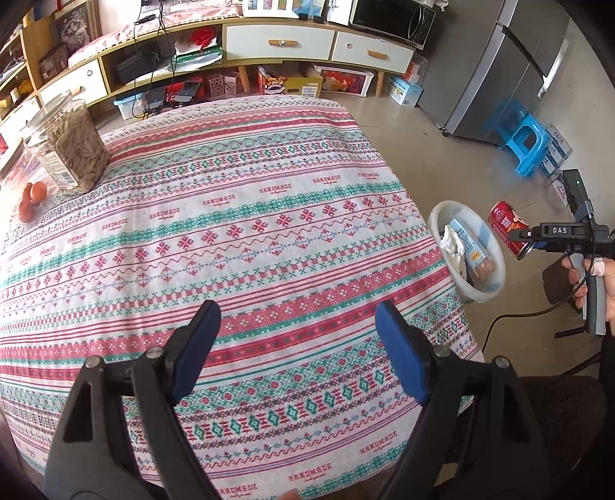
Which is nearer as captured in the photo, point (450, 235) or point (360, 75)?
point (450, 235)

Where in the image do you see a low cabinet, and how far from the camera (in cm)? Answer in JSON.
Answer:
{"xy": [277, 42], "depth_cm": 73.3}

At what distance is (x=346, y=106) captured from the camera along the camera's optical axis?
3.389ft

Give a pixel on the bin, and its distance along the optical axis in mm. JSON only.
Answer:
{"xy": [496, 265], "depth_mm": 318}

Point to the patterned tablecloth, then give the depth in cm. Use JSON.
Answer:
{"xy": [238, 215], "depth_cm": 26.2}

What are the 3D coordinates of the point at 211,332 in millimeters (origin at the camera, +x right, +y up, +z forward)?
(-40, -42, 99)

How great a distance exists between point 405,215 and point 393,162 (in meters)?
0.668

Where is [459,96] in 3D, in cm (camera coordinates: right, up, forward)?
(87.1, 78.6, 86.6)

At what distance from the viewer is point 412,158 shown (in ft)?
2.948

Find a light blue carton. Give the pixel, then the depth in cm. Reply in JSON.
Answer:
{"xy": [471, 242], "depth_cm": 32.4}

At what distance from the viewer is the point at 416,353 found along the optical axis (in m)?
0.070

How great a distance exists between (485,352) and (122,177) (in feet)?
3.326

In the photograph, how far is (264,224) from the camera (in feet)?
0.859

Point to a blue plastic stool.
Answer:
(527, 146)

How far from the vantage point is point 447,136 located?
1089 mm

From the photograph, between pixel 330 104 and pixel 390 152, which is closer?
pixel 330 104

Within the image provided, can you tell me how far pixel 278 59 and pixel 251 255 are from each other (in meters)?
1.000

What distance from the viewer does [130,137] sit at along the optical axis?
0.300 metres

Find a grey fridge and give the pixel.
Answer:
(500, 69)

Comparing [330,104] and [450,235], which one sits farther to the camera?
[330,104]

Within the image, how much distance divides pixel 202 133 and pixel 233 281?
0.247 meters

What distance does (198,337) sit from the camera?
0.279 ft

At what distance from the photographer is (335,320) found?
0.219 m
